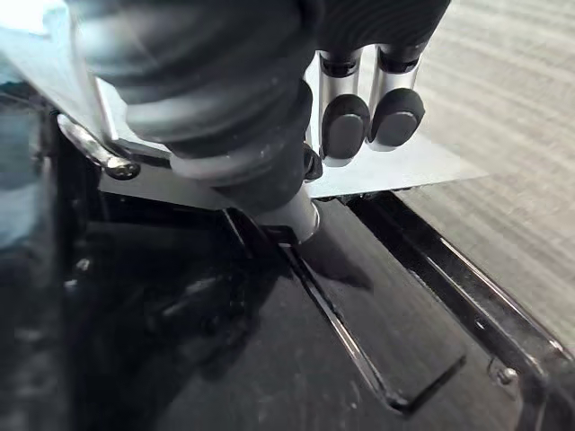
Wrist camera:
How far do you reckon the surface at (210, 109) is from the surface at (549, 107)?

74.7 cm

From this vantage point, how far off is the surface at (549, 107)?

52.7 cm

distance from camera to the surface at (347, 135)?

12.6 cm

